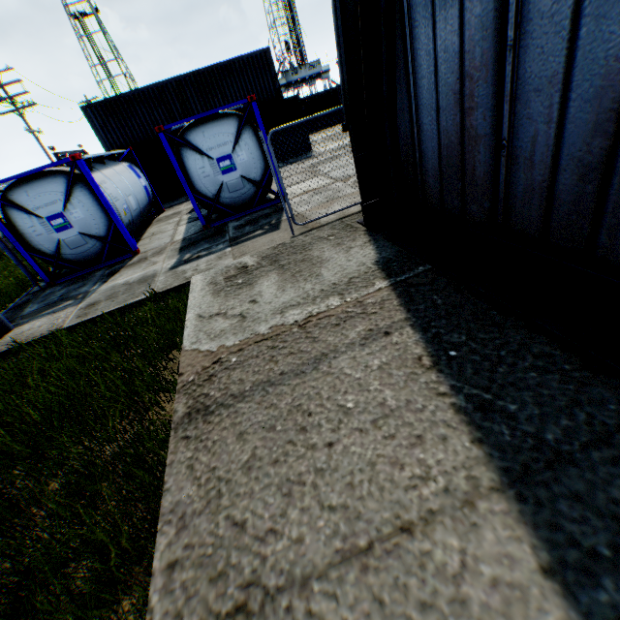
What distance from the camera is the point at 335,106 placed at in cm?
3089

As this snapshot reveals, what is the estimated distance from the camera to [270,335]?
11.1ft

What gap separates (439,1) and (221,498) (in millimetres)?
4202

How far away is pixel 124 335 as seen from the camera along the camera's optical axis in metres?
5.32

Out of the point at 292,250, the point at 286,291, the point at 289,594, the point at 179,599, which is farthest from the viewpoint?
the point at 292,250

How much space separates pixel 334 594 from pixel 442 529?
61 cm

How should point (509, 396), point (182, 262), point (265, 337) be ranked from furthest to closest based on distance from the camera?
point (182, 262)
point (265, 337)
point (509, 396)

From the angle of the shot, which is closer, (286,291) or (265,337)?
(265,337)

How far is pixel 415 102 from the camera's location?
337 centimetres

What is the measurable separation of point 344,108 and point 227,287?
9.83ft

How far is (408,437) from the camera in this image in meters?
2.01

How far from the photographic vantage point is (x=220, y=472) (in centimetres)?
218

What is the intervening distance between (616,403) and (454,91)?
2.76 m

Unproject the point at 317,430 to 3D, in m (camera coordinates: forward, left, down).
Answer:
(2.24, -0.05, 0.87)

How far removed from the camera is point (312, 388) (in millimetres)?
2576

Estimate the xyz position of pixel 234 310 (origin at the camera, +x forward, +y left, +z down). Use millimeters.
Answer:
(4059, 983, 6)

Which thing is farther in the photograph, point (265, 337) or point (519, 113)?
point (265, 337)

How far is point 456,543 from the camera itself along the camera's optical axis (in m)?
1.51

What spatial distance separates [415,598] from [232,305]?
3467 millimetres

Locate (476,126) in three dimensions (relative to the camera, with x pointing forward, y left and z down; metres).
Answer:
(2.73, -1.46, -1.62)

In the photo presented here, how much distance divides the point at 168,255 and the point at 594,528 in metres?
9.62

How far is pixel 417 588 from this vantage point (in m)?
1.42

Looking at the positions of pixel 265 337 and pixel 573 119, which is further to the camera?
pixel 265 337
